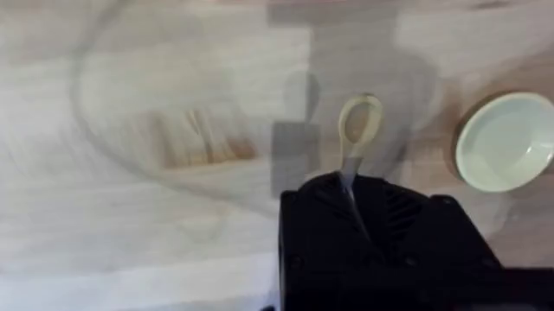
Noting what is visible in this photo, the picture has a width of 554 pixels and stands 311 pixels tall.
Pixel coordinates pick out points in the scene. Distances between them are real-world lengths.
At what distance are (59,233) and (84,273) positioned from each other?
0.045 metres

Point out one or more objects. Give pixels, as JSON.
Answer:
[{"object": "wooden spoon", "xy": [357, 130]}]

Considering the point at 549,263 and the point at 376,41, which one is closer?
the point at 376,41

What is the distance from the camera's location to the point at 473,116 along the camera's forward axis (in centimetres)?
24.0

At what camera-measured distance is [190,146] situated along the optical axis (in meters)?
0.252

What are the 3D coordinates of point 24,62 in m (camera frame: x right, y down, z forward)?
(-0.178, -0.069, 0.225)

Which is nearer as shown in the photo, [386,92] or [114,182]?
[386,92]

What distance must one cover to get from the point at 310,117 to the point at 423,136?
0.093 m

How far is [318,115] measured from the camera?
24.5cm

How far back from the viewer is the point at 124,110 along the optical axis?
0.786 ft

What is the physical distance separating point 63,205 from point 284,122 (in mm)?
199

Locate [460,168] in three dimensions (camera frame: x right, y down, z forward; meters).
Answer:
(0.149, 0.008, 0.254)

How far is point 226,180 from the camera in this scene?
26.3 cm

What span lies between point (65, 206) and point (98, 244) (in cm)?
4.4

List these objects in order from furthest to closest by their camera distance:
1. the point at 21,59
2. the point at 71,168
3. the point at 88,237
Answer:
the point at 88,237, the point at 71,168, the point at 21,59

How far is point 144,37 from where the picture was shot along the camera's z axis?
0.221 metres

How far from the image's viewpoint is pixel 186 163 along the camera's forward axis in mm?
257

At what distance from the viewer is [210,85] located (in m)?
0.235
